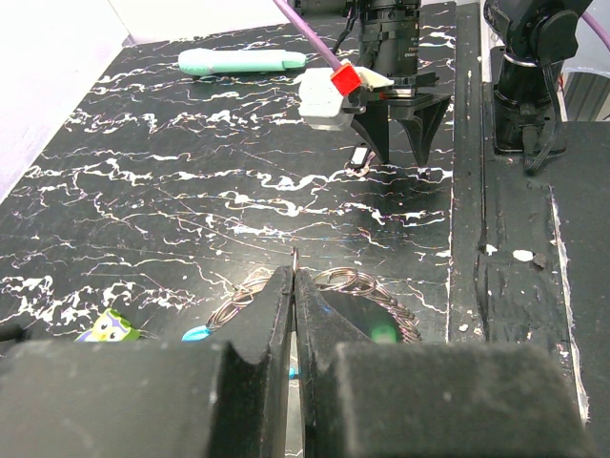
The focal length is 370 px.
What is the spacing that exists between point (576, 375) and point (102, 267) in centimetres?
51.5

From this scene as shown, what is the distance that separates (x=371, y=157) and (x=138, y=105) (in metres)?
0.46

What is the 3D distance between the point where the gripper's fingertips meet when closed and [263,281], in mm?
266

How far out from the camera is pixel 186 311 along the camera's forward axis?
414 mm

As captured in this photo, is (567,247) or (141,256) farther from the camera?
(141,256)

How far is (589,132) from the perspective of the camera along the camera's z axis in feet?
1.34

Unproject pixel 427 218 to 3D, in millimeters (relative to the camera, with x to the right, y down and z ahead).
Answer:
(140, -15, 402)

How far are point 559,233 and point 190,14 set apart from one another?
785mm

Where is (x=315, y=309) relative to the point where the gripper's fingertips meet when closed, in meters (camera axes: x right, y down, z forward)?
(0.006, 0.002, -0.051)

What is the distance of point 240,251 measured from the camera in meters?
0.44

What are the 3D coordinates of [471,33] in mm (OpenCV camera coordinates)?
(265, -303, 565)

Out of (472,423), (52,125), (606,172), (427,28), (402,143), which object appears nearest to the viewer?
(472,423)

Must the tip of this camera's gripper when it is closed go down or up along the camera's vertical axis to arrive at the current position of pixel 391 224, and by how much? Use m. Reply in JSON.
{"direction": "up", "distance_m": 0.026}

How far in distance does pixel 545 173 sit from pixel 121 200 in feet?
1.79

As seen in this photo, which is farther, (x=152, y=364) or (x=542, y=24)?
(x=542, y=24)

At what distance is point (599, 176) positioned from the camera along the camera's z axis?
0.38 meters

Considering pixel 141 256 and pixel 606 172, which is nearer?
pixel 606 172

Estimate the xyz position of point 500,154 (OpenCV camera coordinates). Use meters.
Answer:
(0.234, -0.090, 0.428)

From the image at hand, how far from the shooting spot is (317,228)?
1.414 ft

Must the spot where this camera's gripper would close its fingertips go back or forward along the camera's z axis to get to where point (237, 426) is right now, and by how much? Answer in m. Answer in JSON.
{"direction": "back", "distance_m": 0.109}

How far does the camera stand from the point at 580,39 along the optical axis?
0.49 meters

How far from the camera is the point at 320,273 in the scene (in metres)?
0.40

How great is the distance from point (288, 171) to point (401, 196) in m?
0.15

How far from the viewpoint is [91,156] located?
631mm

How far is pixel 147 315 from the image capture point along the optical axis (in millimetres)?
423

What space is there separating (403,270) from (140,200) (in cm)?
37.8

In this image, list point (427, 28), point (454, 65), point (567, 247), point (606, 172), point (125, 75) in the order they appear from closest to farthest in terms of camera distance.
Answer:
1. point (567, 247)
2. point (606, 172)
3. point (454, 65)
4. point (427, 28)
5. point (125, 75)
